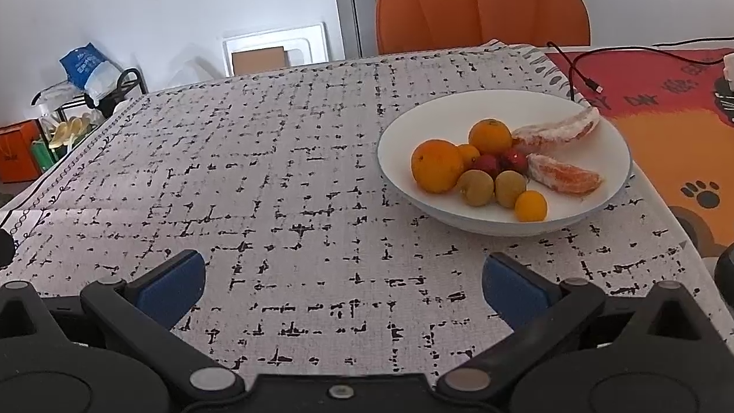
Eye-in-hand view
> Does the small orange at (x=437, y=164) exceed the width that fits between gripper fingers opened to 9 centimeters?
No.
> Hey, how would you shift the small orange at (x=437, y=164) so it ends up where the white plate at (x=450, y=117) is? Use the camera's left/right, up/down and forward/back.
Right: 3.0 centimeters / up: 4.1 centimeters / forward: 8.0 centimeters.
